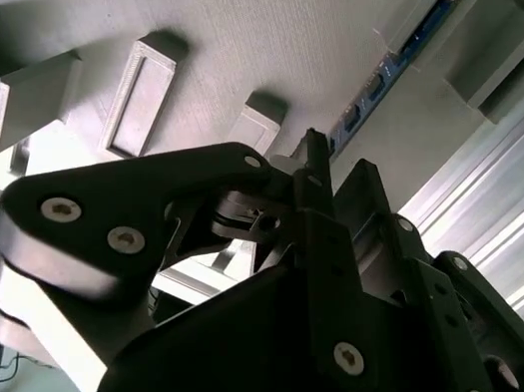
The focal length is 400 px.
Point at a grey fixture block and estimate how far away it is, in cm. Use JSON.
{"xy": [155, 57], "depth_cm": 15.2}
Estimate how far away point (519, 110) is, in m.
0.17
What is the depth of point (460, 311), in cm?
9.2
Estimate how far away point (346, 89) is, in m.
0.17
